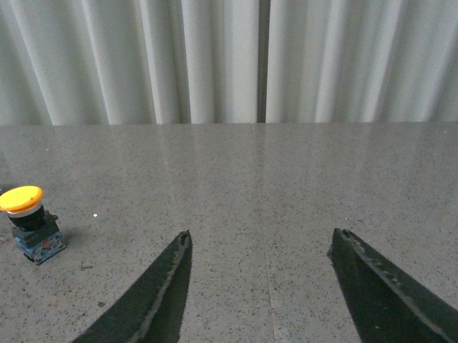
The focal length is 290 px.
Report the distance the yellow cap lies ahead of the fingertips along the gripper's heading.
0.146 metres.

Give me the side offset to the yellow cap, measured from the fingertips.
Left by 0.209 metres.

